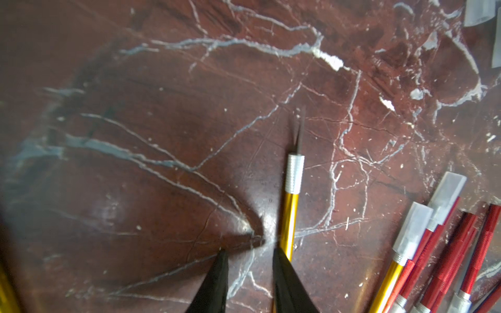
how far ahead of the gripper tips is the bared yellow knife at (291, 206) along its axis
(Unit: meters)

About 0.016 m.

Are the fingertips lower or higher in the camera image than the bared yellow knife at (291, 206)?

Lower.

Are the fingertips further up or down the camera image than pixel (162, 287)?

Up.

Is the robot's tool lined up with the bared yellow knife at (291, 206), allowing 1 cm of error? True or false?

False

